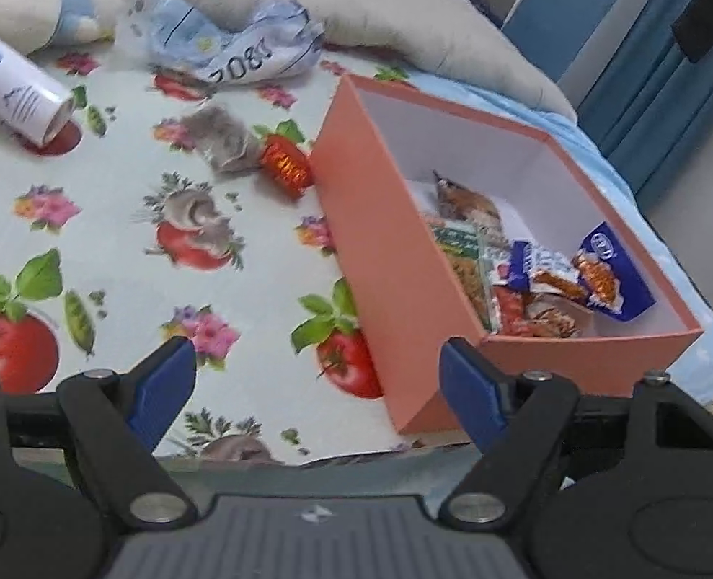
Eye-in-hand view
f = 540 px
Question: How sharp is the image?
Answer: The image is somewhat soft and grainy, with fine details and small print blurred.

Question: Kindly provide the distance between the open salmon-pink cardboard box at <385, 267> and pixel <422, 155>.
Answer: 0.259 m.

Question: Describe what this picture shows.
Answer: A gripper with two blue-padded jaws faces an open salmon-pink box holding several wrapped packets, on a white cloth printed with vegetables and flowers, with a red wrapped item and crumpled plastic nearby.

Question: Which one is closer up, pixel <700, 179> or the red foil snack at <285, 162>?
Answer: The red foil snack at <285, 162>.

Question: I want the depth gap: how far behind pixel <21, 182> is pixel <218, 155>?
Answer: 0.120 m.

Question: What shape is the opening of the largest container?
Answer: Roughly rectangular

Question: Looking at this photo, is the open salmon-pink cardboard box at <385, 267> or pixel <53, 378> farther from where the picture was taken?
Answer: The open salmon-pink cardboard box at <385, 267>.

